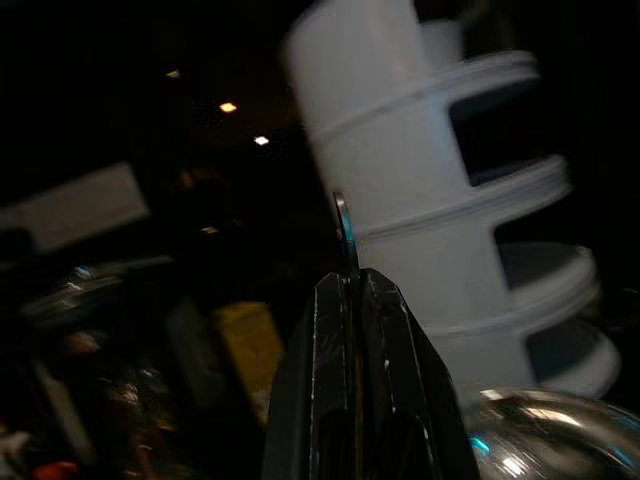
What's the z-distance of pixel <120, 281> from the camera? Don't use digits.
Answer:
fourteen inches
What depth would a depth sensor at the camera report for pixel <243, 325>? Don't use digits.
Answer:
twenty inches
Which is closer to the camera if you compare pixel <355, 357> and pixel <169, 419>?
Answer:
pixel <355, 357>
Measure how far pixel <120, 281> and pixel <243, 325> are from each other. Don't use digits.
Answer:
seven inches
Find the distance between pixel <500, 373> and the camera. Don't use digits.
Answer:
fourteen inches
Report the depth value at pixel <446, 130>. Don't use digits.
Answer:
thirteen inches
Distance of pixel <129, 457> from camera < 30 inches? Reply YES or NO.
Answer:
YES
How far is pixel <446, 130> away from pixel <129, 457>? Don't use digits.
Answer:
sixteen inches
